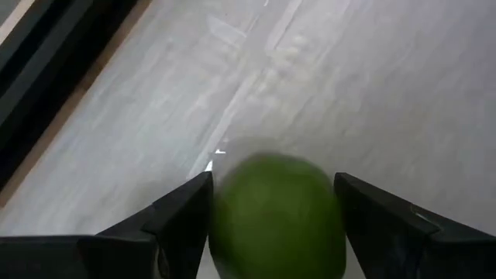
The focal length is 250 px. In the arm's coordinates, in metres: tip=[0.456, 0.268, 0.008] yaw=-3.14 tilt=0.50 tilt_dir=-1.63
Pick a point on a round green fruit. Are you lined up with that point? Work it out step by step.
Round green fruit: pixel (278, 213)
Where the gripper would land: (273, 185)
Offset right in the picture: about -0.001 m
Offset up in the picture: about -0.008 m
Picture right, in the arm's axes = (cos(yaw), sin(yaw)) = (cos(-3.14), sin(-3.14)) = (-1.000, -0.002)
Picture up, in the arm's axes = (-sin(yaw), cos(yaw)) = (0.002, -1.000)
Move = offset right * picture right + offset up * picture up = -0.001 * (-1.000, -0.002) + (-0.008) * (0.002, -1.000) = (0.001, 0.008) m
Goal = tip + move = (0.456, 0.268) + (0.001, 0.008) = (0.457, 0.276) m
Distance to move = sqrt(0.001^2 + 0.008^2) = 0.008 m
Lined up (within 0.02 m)? 0.008 < 0.02, so yes
